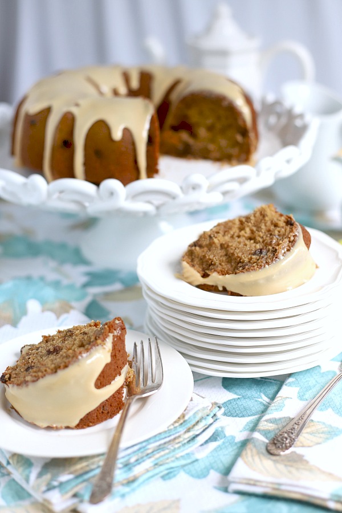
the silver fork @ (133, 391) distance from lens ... 71.2 cm
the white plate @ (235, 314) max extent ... 14.6 cm
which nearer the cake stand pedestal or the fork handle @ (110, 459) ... The fork handle
